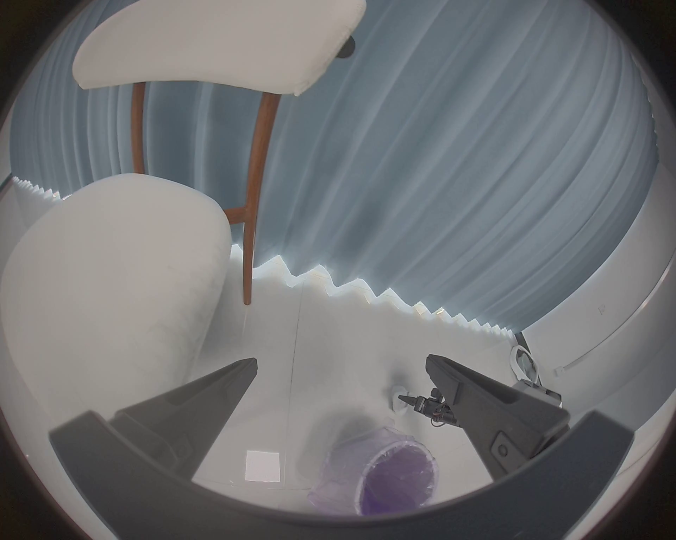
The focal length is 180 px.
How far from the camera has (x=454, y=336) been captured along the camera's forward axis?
38.27 inches

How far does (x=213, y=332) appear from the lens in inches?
19.56

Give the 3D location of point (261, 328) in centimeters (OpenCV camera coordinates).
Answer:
(-26.1, 19.7, 57.8)

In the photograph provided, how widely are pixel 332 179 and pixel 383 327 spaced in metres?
0.649

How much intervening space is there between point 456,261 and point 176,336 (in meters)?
0.864

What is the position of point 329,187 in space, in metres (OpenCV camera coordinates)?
(-0.023, -0.222, 0.464)

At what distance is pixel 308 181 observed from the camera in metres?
0.499

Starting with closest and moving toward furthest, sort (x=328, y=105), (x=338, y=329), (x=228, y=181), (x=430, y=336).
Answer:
(x=328, y=105), (x=228, y=181), (x=338, y=329), (x=430, y=336)

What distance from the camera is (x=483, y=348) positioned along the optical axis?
1.024 m

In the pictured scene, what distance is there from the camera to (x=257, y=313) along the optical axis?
0.608m

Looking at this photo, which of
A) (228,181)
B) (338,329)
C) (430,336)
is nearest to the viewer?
(228,181)

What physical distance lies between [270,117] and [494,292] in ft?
4.117

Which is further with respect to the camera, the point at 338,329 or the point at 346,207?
the point at 338,329

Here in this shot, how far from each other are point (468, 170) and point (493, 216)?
9.02 inches

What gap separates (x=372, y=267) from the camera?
80.7 cm

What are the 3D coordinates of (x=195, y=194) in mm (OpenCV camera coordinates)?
(-225, -121, 231)

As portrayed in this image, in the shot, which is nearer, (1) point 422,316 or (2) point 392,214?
(2) point 392,214

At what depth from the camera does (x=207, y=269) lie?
0.179 meters

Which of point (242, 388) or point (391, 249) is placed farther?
point (391, 249)

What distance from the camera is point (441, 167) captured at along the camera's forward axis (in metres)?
0.427

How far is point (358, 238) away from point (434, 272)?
15.91 inches

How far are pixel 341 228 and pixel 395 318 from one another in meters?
0.524

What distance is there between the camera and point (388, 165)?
47.2 centimetres
